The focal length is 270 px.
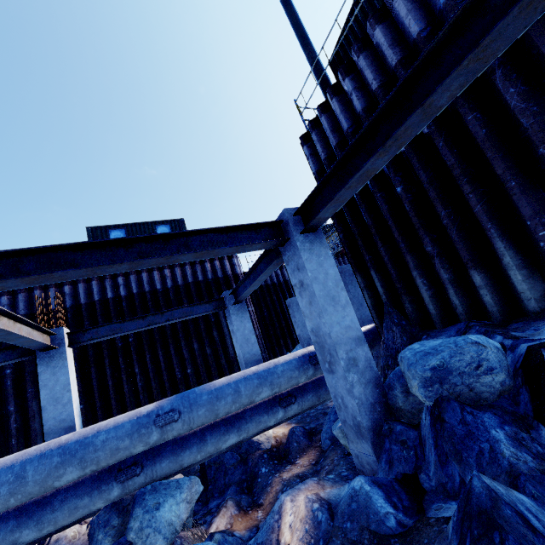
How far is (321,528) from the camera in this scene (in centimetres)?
285

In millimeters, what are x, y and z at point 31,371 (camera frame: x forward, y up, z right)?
(10180, -3706, -9019)

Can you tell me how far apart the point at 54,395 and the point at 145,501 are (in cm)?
368

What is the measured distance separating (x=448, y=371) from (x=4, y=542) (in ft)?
21.7

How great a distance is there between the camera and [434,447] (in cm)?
297

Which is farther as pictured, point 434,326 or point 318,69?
point 318,69

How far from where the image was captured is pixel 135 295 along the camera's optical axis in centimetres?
1237

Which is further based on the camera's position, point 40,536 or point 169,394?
point 169,394

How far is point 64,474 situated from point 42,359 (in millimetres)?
3845

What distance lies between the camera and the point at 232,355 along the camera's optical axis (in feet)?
42.7

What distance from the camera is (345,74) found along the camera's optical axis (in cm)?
610

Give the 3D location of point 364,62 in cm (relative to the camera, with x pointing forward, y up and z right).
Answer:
(561, 432, 189)

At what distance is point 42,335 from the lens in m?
6.48

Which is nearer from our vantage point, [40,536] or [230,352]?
[40,536]

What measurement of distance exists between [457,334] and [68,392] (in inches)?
339

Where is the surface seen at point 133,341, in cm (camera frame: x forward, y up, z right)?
(1171, -298, -598)

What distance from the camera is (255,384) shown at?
215 inches

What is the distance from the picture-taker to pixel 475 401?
2965mm

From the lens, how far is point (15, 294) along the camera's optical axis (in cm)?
1088

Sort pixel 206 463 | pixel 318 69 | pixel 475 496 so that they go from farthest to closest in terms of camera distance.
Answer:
pixel 318 69 → pixel 206 463 → pixel 475 496

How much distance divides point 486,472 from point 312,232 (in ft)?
11.9

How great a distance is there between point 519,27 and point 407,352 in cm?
333

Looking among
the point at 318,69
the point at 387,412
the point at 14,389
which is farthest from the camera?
the point at 14,389
